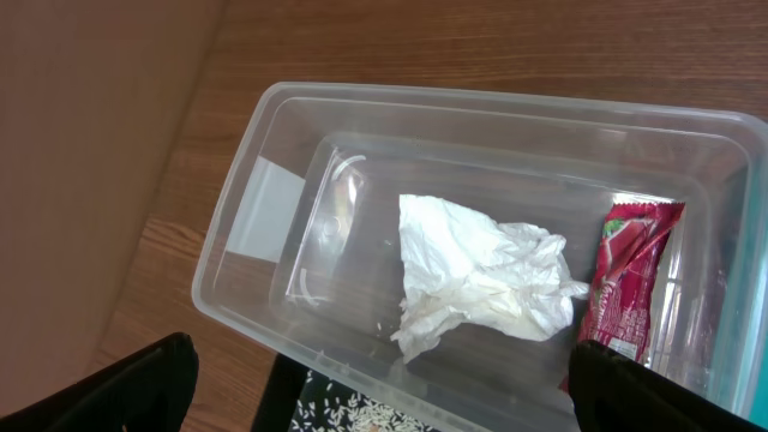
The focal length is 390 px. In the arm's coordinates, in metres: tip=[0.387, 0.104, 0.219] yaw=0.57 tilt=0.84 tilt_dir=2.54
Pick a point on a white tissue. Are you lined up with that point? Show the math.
White tissue: at (486, 277)
Where the gripper would land if lowered straight down: (500, 344)
Offset right in the image ~ -0.001 m
Offset up in the image ~ 0.045 m
Image right, in the arm's axes = (cos(yaw), sin(yaw)) = (cos(0.57), sin(0.57)) = (0.842, 0.540)
Image up, in the arm's axes = (-sin(yaw), cos(yaw)) = (-0.540, 0.842)
Move = offset right * image right + offset up * image up = -0.001 * (0.842, 0.540) + 0.045 * (-0.540, 0.842) = (-0.025, 0.037) m
New position = tip + move = (0.387, 0.104) + (-0.025, 0.037) = (0.362, 0.141) m
Length of the move = sqrt((-0.025)**2 + 0.037**2) = 0.045 m
Lined up (within 0.02 m)? 0.045 >= 0.02, so no
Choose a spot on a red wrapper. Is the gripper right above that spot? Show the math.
Red wrapper: at (639, 226)
Where the gripper would land if lowered straight down: (500, 344)
Offset right in the image ~ 0.097 m
Offset up in the image ~ 0.076 m
Image right, in the arm's axes = (cos(yaw), sin(yaw)) = (cos(0.57), sin(0.57)) = (0.842, 0.540)
Image up, in the arm's axes = (-sin(yaw), cos(yaw)) = (-0.540, 0.842)
Move = offset right * image right + offset up * image up = 0.097 * (0.842, 0.540) + 0.076 * (-0.540, 0.842) = (0.041, 0.116) m
New position = tip + move = (0.387, 0.104) + (0.041, 0.116) = (0.428, 0.220) m
Length of the move = sqrt(0.041**2 + 0.116**2) = 0.123 m
Lined up (within 0.02 m)? 0.123 >= 0.02, so no
